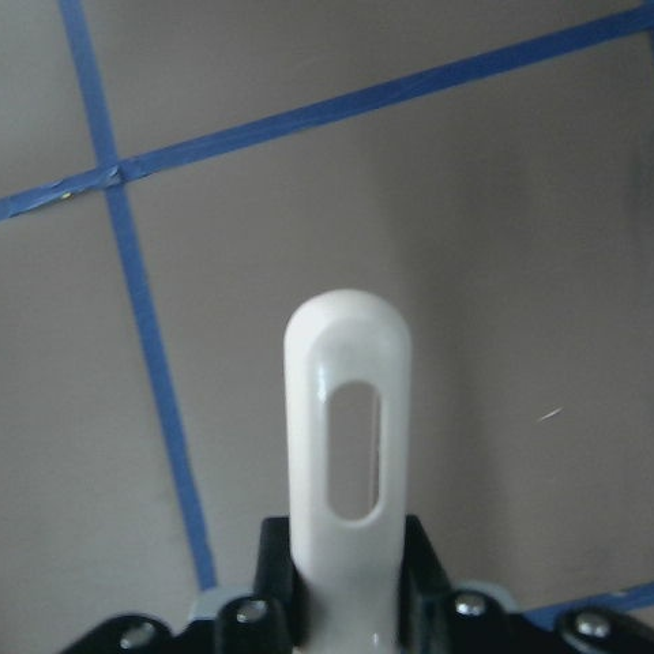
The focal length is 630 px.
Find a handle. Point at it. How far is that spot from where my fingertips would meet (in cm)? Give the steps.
Where the fingertips would meet: pixel (341, 557), depth ≈ 16.0 cm
Handle: pixel (348, 337), depth ≈ 12.9 cm
Forward = object depth − fingertip depth = 12.9 − 16.0 = -3.1 cm
Right of the fingertips ≈ -0.1 cm
Down from the fingertips ≈ -5.6 cm
Total distance = √(forward² + right² + down²) = √((-3.1)² + (-0.1)² + (-5.6)²) = 6.4 cm
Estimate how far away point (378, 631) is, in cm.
13.8
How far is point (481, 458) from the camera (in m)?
0.278
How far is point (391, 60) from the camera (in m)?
0.273
